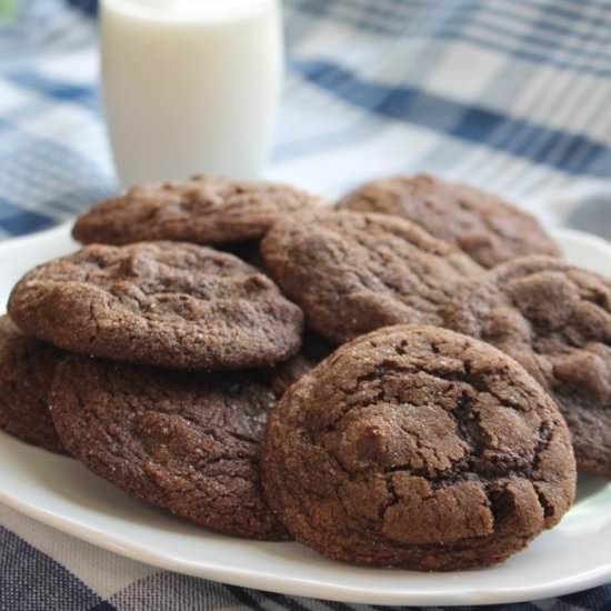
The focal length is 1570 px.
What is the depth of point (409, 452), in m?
0.368
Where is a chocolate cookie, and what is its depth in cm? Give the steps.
Pixel: (417, 454)
Edge pixels: (263, 450), (572, 457)
Span in the image = sqrt((572 - 263)^2 + (457 - 450)^2) = 309 px
Actual span ≈ 7.3 cm
Distance from the camera = focal length * actual span / span in the image = 1570 * 7.3 / 309 = 37.1 cm
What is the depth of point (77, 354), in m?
0.400
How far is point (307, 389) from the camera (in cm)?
38.9
